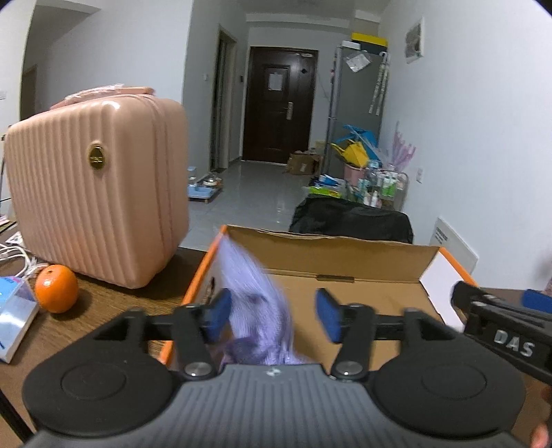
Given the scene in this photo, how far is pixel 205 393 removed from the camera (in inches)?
1.94

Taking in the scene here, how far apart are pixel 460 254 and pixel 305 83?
12.886ft

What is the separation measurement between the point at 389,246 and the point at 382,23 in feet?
11.006

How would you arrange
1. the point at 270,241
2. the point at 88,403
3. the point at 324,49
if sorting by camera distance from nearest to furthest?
the point at 88,403, the point at 270,241, the point at 324,49

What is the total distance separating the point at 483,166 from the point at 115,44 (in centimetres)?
334.6

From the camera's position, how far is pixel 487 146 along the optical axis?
75.1cm

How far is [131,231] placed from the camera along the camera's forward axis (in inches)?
9.63

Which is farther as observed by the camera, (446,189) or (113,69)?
(113,69)

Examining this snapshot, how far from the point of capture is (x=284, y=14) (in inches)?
121.75

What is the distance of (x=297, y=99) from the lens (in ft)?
13.081

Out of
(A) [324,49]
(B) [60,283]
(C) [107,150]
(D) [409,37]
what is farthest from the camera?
(A) [324,49]

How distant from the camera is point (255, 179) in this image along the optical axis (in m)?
3.505

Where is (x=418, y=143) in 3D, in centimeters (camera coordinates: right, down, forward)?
(97.5, -59.0, 148.3)

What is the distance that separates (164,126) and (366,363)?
29.0 cm

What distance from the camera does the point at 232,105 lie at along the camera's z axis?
356.5cm

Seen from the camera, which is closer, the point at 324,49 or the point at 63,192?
the point at 63,192

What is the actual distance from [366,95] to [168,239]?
2.698 meters

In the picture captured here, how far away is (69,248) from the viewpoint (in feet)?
0.872

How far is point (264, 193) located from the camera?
9.928 ft

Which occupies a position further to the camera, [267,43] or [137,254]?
[267,43]

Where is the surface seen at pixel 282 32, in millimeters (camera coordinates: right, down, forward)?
(132, -3344, 3425)

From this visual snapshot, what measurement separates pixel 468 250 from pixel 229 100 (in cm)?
351.1

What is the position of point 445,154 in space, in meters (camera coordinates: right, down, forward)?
(0.917, -0.408, 1.121)
